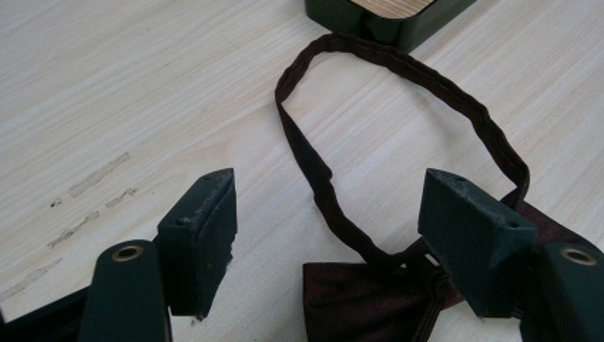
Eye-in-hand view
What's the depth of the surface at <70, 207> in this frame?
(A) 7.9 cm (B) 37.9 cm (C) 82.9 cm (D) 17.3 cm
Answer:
(D)
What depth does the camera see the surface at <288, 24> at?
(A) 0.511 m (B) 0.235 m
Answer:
(B)
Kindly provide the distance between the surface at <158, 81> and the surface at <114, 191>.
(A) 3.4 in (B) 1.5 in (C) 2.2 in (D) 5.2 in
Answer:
(A)
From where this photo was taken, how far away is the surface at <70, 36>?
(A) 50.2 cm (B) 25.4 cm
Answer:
(B)
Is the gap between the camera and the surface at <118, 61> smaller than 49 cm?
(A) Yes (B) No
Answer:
(A)
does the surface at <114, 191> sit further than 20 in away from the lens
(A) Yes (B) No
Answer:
(B)
